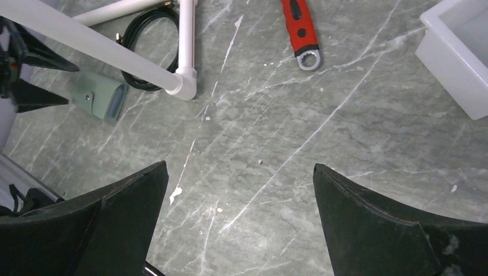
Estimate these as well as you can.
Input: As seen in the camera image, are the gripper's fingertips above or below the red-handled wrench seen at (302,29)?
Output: Below
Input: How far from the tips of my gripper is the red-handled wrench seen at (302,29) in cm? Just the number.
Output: 27.2
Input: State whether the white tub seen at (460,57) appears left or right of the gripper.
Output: right
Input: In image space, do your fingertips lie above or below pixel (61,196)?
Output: Above
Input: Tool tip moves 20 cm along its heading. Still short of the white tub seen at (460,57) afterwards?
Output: No
